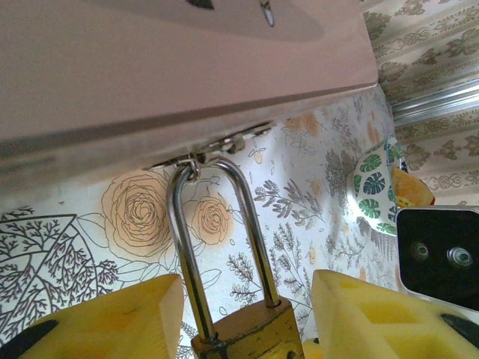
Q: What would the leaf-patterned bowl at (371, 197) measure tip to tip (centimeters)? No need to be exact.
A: 9 cm
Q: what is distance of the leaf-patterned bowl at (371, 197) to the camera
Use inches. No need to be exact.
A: 12 in
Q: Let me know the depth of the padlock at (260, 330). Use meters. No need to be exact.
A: 0.09 m
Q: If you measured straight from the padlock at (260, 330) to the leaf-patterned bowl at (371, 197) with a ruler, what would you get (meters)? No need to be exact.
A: 0.25 m
